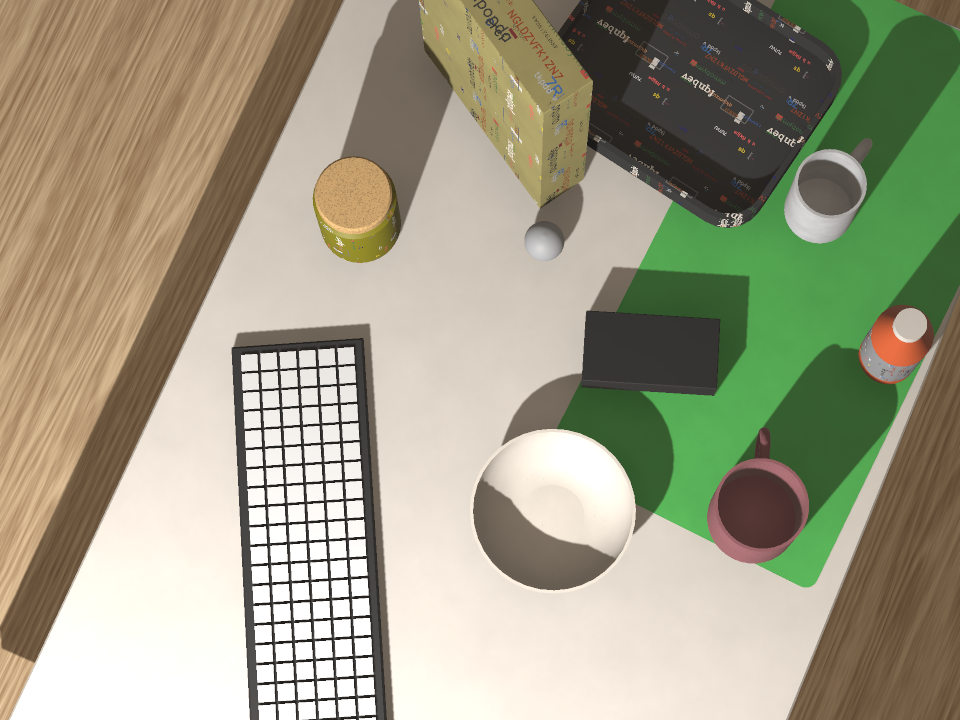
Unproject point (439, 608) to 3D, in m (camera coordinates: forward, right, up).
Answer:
(2.357, -0.039, -0.240)

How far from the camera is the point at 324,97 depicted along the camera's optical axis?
2462mm

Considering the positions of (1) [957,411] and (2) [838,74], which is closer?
(2) [838,74]

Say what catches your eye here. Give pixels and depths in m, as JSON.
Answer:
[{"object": "keyboard", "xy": [308, 532], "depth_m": 2.359}, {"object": "mug", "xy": [758, 507], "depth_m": 2.367}]

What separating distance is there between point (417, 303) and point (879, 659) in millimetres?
1002

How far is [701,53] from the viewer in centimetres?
246.2

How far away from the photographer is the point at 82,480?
317.6cm

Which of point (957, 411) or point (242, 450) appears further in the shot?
point (957, 411)

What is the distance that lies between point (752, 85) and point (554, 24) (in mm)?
210

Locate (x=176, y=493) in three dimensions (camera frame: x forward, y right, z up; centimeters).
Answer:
(238.3, -29.7, -13.0)

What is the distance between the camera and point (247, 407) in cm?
238.2

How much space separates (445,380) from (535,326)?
0.341 ft

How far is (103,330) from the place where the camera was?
3.216 meters

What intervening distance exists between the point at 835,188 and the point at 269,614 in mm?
700

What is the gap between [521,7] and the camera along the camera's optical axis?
7.042ft

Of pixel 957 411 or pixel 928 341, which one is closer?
pixel 928 341

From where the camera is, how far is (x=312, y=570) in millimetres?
2349

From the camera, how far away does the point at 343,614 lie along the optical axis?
7.677 ft
